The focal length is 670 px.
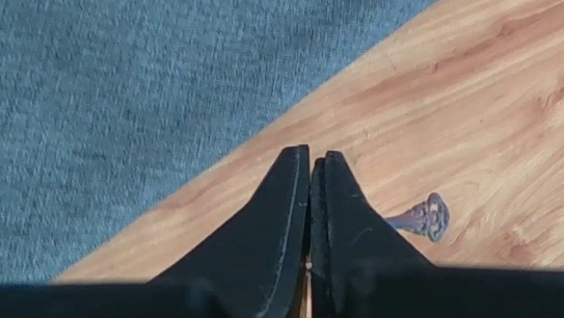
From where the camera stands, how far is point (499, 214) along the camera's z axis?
40.3cm

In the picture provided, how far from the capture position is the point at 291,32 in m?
0.288

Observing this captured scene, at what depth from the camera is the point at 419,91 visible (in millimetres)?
342

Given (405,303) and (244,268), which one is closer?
(405,303)

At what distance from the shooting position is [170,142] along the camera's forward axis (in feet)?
0.892

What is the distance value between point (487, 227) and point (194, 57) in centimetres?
22.0

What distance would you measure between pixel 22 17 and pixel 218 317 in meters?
0.214

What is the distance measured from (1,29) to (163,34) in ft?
0.194

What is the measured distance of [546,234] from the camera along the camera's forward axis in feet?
1.427

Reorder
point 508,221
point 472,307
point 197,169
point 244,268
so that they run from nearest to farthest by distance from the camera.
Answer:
point 472,307 → point 244,268 → point 197,169 → point 508,221

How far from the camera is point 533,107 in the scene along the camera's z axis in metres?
0.395

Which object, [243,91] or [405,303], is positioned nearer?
[405,303]

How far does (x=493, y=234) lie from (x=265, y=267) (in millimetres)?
347

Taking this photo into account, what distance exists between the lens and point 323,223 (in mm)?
102

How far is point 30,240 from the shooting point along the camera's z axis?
0.251 meters

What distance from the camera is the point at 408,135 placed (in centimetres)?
34.6

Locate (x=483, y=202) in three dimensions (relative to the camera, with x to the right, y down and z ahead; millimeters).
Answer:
(119, 25, 393)

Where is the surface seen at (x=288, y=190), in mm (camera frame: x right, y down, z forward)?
(1, 5, 117)

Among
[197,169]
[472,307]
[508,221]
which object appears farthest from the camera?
[508,221]

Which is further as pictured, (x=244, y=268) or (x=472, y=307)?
(x=244, y=268)

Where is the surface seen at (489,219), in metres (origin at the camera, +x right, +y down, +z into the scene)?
(0.124, 0.036, 0.399)
